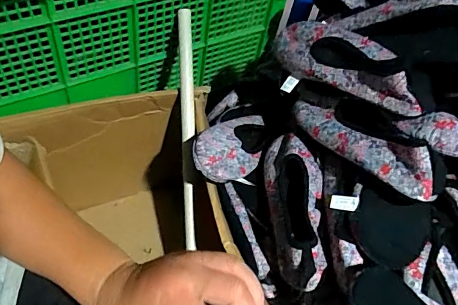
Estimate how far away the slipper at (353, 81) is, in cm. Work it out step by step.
Edge pixels: (273, 52), (420, 105)
True size across the view ≈ 22.7 cm
Apparent size = √((420 − 273)² + (105 − 52)²) = 156 px
Focal length ≈ 410 px
Distance from the camera = focal length × true size / apparent size = 410 × 22.7 / 156 = 59.7 cm
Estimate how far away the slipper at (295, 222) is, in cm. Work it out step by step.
Edge pixels: (291, 133), (299, 291)
True size across the view ≈ 23.6 cm
Apparent size = √((299 − 291)² + (291 − 133)²) = 158 px
Distance from the camera = focal length × true size / apparent size = 410 × 23.6 / 158 = 61.2 cm
